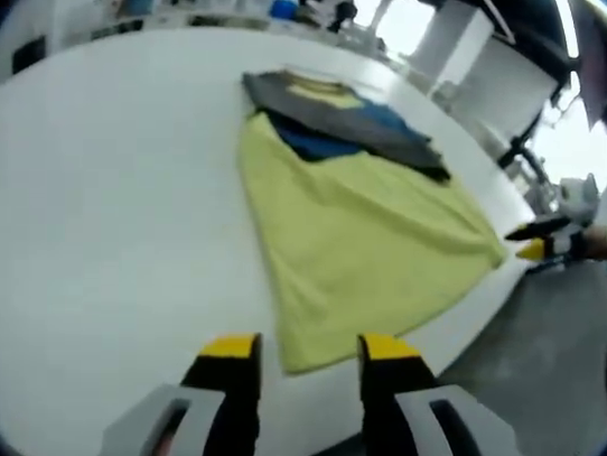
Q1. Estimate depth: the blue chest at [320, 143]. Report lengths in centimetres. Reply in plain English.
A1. The blue chest at [320, 143] sits about 25.2 centimeters away.

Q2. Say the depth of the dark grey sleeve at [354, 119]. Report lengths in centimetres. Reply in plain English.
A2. Roughly 33.0 centimeters.

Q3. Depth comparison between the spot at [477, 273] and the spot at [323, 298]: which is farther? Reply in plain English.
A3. I'd go with the spot at [477, 273].

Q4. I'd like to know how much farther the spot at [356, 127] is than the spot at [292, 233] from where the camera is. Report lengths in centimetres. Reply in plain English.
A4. The spot at [356, 127] is farther by 14.2 centimeters.

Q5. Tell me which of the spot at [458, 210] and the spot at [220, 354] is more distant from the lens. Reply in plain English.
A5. The spot at [458, 210] is farther.

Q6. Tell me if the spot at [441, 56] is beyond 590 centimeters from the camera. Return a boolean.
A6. False

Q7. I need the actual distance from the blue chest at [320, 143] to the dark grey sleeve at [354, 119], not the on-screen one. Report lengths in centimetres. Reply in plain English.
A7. Roughly 12.0 centimeters.

